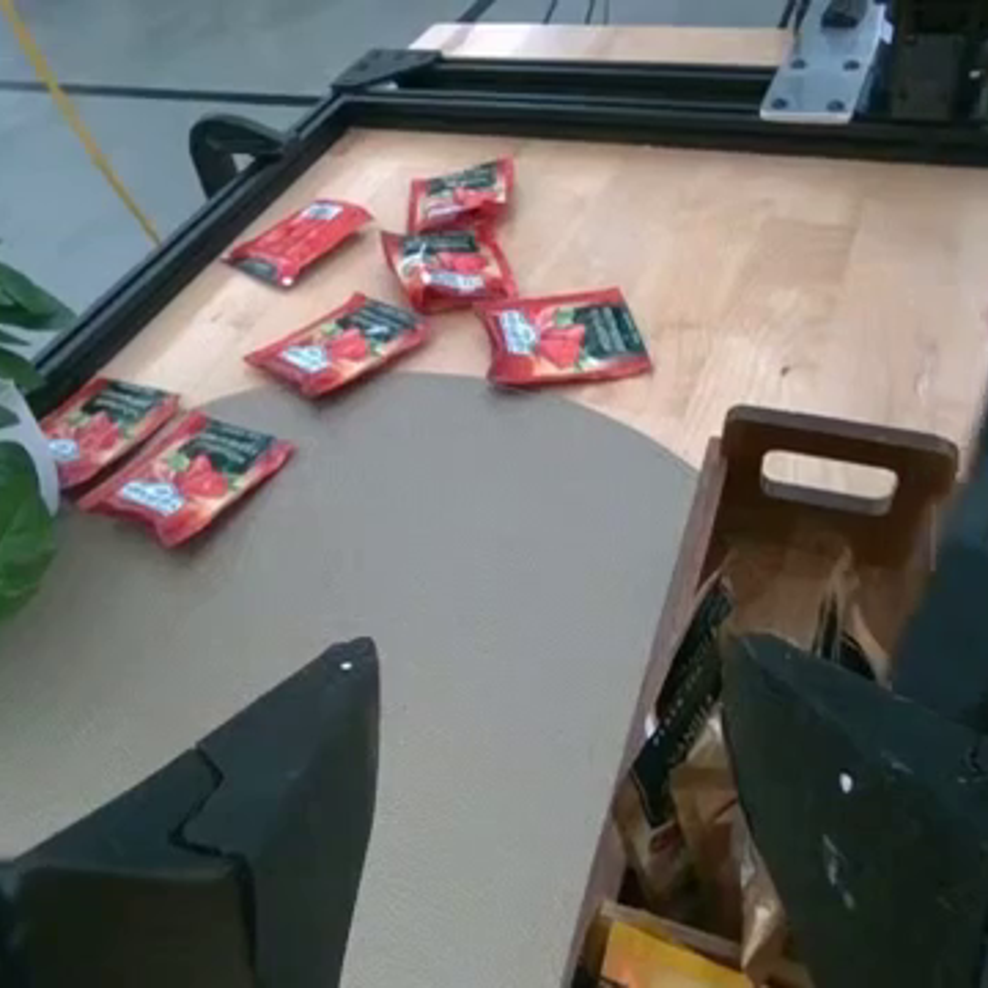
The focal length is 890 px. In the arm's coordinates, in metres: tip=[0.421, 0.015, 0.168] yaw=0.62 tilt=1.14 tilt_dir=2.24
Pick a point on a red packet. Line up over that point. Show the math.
Red packet: at (358, 338)
Spot straight below the gripper: below the picture
Gap right in the picture ≈ -0.079 m
Gap up in the picture ≈ 0.309 m
Picture right, in the arm's axes = (cos(yaw), sin(yaw)) = (cos(0.62), sin(0.62)) = (0.814, 0.581)
Picture up, in the arm's axes = (-sin(yaw), cos(yaw)) = (-0.581, 0.814)
Move = gap right · picture right + gap up · picture up = -0.079 · (0.814, 0.581) + 0.309 · (-0.581, 0.814) = (-0.244, 0.206) m
Target = tip + move = (0.421, 0.015) + (-0.244, 0.206) = (0.177, 0.221) m
Distance to move = √((-0.244)² + 0.206²) = 0.319 m
Lined up to begin with (within 0.02 m)? 0.319 ≥ 0.02, so no
